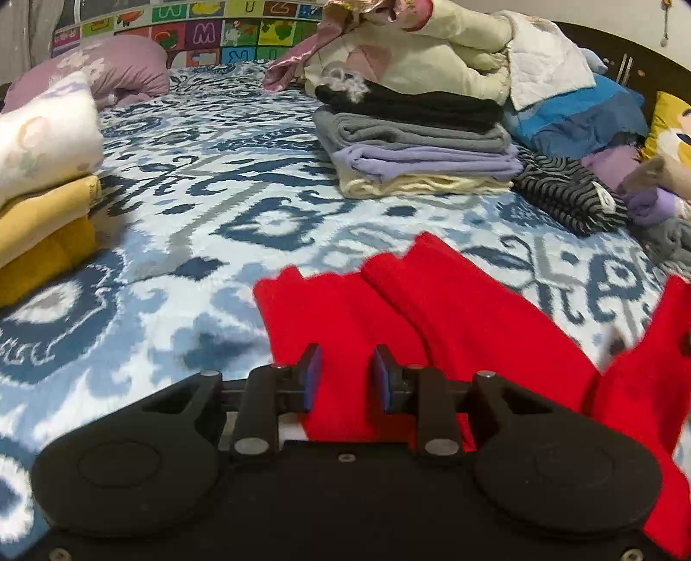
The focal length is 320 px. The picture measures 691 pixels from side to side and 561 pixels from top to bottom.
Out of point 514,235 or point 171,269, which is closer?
point 171,269

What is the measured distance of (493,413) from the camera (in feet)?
0.224

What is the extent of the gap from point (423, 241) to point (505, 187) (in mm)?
268

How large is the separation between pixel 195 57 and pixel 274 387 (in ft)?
5.282

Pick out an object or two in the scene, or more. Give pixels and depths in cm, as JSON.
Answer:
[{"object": "patterned bed", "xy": [215, 225], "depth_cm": 25.8}, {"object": "red knit garment", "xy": [432, 319], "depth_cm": 17.9}]

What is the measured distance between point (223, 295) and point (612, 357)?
11.94 inches

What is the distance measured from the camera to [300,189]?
32.6 centimetres

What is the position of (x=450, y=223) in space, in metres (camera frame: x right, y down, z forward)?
(0.107, -0.057, 0.319)

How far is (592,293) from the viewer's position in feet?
0.848

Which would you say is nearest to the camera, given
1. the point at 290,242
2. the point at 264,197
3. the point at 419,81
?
the point at 290,242

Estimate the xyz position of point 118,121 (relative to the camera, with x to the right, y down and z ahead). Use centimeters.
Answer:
(-58.5, -40.4, 59.6)

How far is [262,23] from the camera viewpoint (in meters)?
1.106

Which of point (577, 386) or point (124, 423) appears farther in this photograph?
point (577, 386)

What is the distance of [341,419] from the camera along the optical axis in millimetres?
130

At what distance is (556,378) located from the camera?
14.2 cm

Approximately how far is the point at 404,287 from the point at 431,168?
197 millimetres

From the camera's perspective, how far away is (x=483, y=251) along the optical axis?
0.287 metres

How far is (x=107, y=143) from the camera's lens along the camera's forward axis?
0.453 metres
